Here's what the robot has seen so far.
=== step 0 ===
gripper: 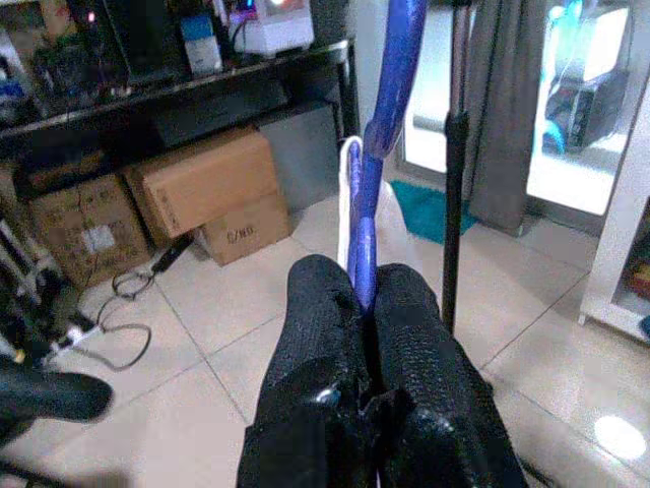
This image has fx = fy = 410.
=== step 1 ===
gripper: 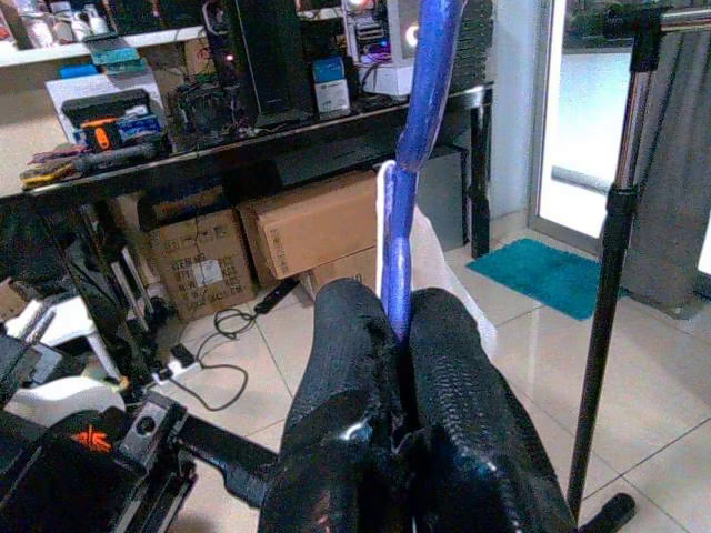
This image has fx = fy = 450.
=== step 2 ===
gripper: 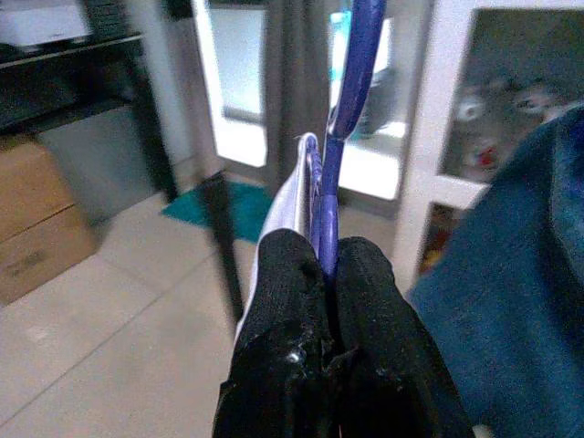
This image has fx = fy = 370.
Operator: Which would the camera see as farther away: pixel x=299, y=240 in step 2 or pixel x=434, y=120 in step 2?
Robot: pixel x=434, y=120 in step 2
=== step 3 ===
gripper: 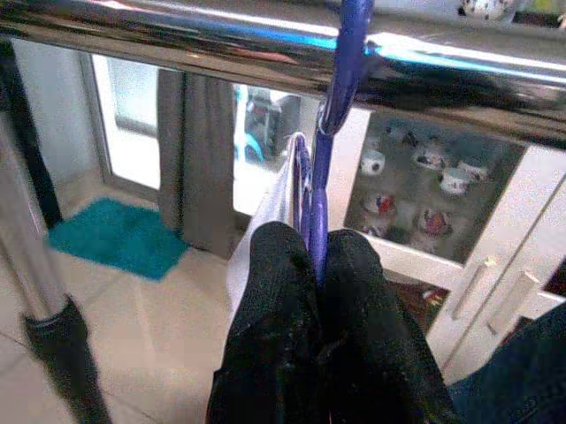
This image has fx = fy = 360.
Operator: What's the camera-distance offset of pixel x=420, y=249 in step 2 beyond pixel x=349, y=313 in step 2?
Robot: 771 mm
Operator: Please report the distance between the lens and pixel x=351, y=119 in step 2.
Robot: 74 mm
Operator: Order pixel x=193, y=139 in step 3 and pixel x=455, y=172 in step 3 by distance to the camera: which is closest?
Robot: pixel x=455, y=172 in step 3
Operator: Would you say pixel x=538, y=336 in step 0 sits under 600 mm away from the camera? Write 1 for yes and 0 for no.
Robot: 0
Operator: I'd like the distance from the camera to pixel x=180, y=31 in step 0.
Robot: 1246 mm
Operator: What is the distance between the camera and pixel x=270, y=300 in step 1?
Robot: 1610 mm
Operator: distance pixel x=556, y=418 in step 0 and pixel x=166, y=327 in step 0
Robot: 1070 mm
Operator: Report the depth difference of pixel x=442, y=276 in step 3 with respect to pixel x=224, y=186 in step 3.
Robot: -338 mm
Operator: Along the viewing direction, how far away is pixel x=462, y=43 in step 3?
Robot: 84 mm
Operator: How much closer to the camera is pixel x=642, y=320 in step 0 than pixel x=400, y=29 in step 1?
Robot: 394 mm
